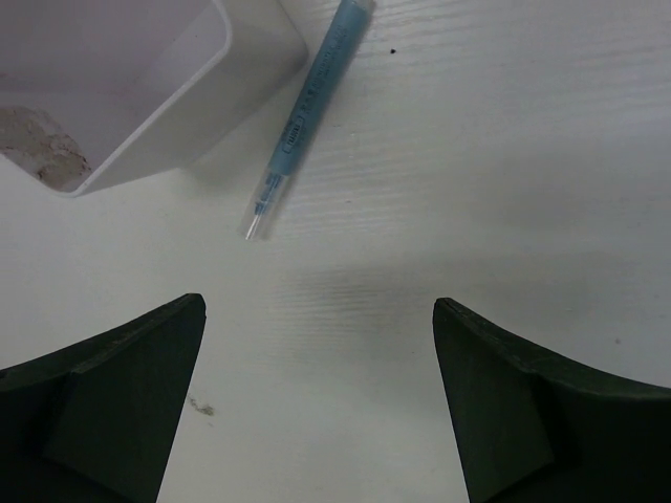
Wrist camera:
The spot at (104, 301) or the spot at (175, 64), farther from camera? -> the spot at (104, 301)
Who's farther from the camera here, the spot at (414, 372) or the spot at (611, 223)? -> the spot at (414, 372)
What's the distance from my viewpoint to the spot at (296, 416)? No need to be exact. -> 24 centimetres
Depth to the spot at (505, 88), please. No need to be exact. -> 16 centimetres
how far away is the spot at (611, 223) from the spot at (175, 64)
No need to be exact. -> 20 centimetres
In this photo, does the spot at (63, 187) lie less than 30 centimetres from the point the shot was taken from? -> yes
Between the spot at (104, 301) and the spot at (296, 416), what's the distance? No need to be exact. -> 14 centimetres
